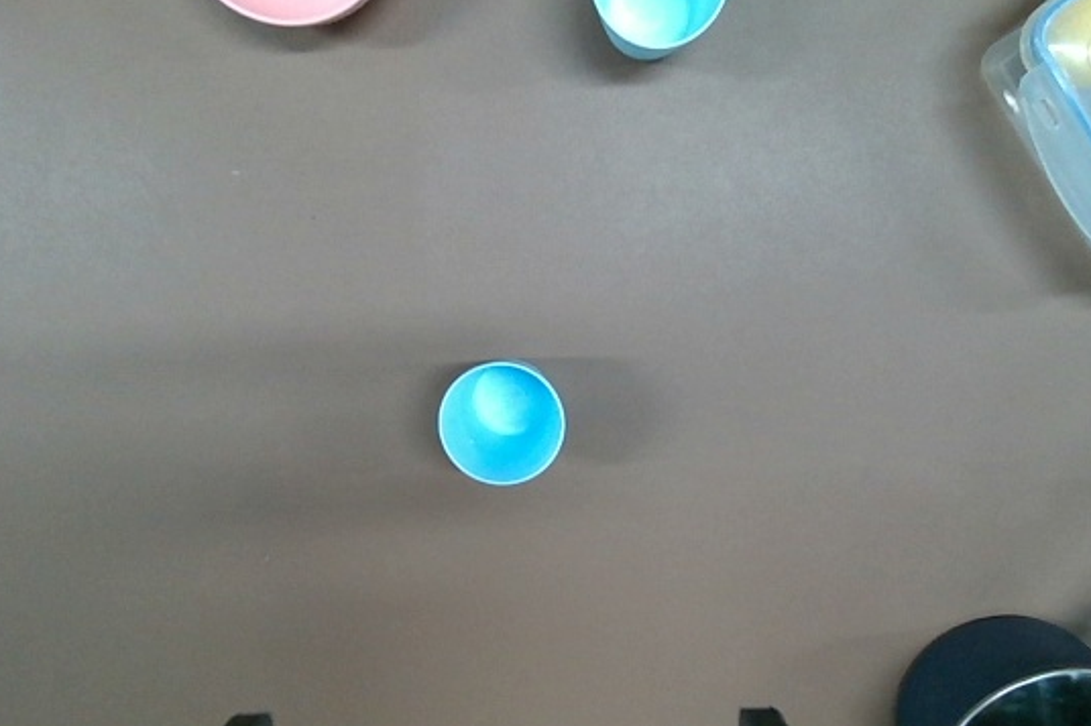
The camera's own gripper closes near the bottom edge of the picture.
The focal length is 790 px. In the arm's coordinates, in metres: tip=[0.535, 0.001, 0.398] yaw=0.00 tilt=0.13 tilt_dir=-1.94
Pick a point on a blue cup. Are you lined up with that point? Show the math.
Blue cup: pixel (501, 411)
Going straight down, the gripper lands at: (567, 385)
Offset right in the image ~ -0.046 m
Offset up in the image ~ -0.017 m
Image right, in the arm's axes = (cos(yaw), sin(yaw)) = (cos(0.00), sin(0.00)) = (1.000, 0.000)
Image up, in the arm's axes = (-sin(yaw), cos(yaw)) = (0.000, 1.000)
Move = offset right * image right + offset up * image up = -0.046 * (1.000, 0.000) + (-0.017) * (0.000, 1.000) = (-0.046, -0.017) m
New position = tip + move = (0.535, 0.001) + (-0.046, -0.017) = (0.489, -0.016) m
Length of the move = sqrt((-0.046)**2 + (-0.017)**2) = 0.049 m
Lined up (within 0.02 m)? 0.049 >= 0.02, so no
